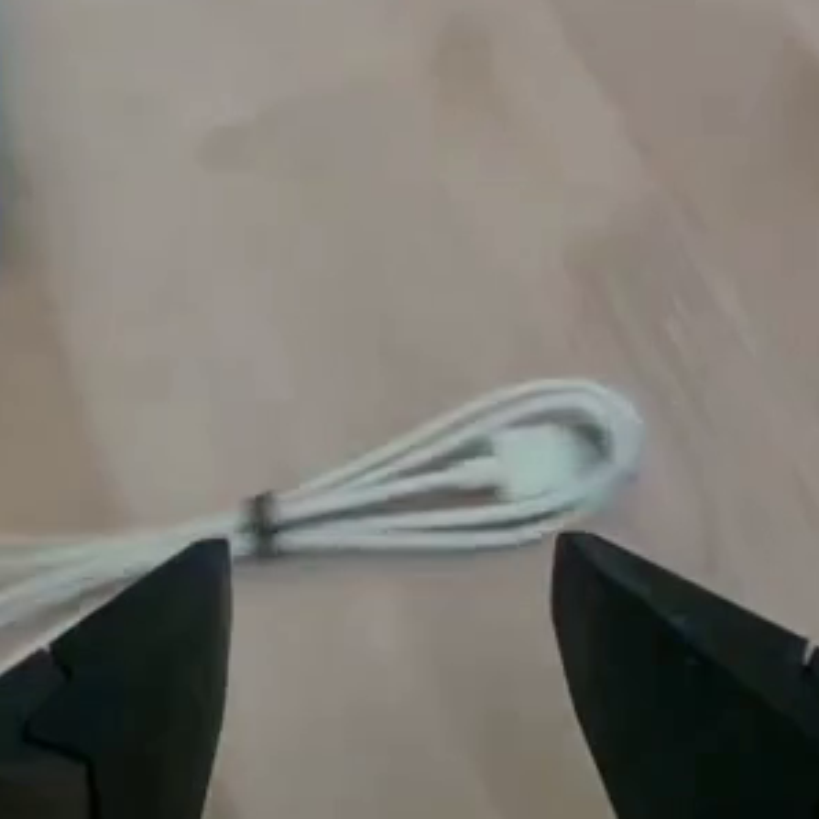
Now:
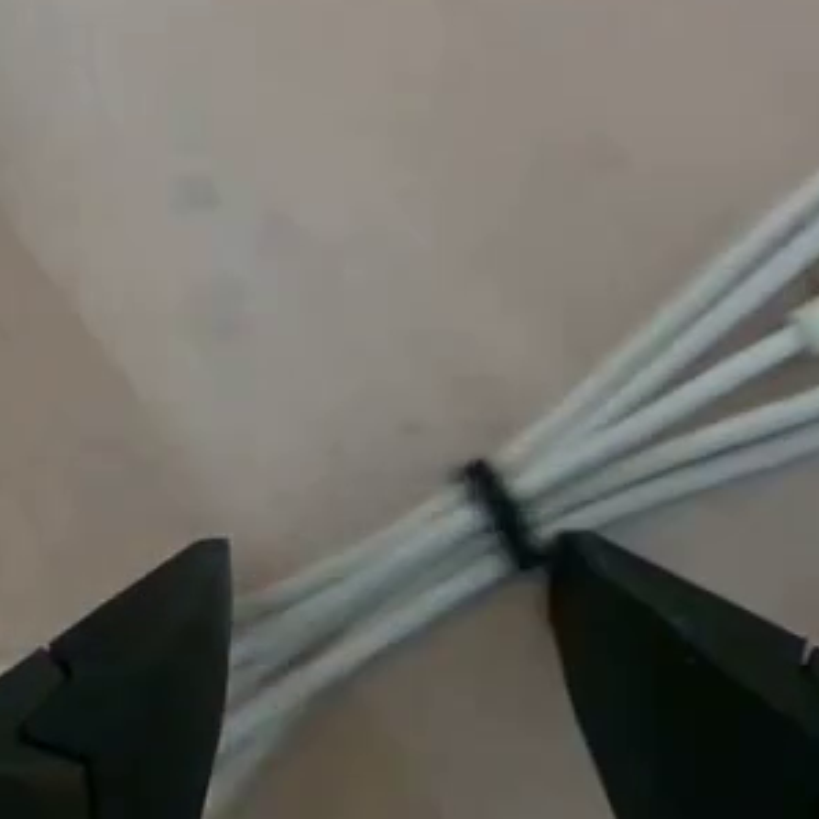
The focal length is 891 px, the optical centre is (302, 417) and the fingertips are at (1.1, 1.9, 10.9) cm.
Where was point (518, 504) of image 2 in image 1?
[276, 522]
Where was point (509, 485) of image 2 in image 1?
[277, 511]
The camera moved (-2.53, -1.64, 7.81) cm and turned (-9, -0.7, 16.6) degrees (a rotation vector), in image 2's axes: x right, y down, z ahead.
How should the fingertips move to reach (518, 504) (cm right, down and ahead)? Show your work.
Same point in image 1: (276, 522)
Lens distortion: small
Without the rotation = (276, 522) rotated by (9, 0.7, -16.6) degrees = (298, 385)
Shift in x = 298 - 518 = -220 px
Pixels from centre = 298 - 302 = -4 px
Depth = (focal length * move right - pixels from centre * move ahead) / shift = (891 * (-2.53) - (-4) * 7.81) / (-220) = (-2254.23 - (-31.24)) / (-220) = -2222.99 / (-220) = 10.1 cm
Right of the camera = (x - centre x) * depth / focal length = (518 - 302) * 10.1 / 891 = 2.4 cm
Down from the camera = (y - centre y) * depth / focal length = (504 - 417) * 10.1 / 891 = 1.0 cm
Offset = (right, down, depth) - fingertips = (2.4, 1.0, 10.1) - (1.1, 1.9, 10.9) = (1.3, -0.9, -0.8) cm
Between the fingers? maybe
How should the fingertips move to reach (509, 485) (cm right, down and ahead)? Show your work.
Same point in image 1: (277, 511)
Lens distortion: small
Without the rotation = (277, 511) rotated by (9, 0.7, -16.6) degrees = (296, 374)
Shift in x = 296 - 509 = -213 px
Pixels from centre = 296 - 302 = -6 px
Depth = (focal length * move right - pixels from centre * move ahead) / shift = (891 * (-2.53) - (-6) * 7.81) / (-213) = (-2254.23 - (-46.86)) / (-213) = -2207.37 / (-213) = 10.4 cm
Right of the camera = (x - centre x) * depth / focal length = (509 - 302) * 10.4 / 891 = 2.4 cm
Down from the camera = (y - centre y) * depth / focal length = (485 - 417) * 10.4 / 891 = 0.8 cm
Offset = (right, down, depth) - fingertips = (2.4, 0.8, 10.4) - (1.1, 1.9, 10.9) = (1.3, -1.1, -0.5) cm
Between the fingers? maybe
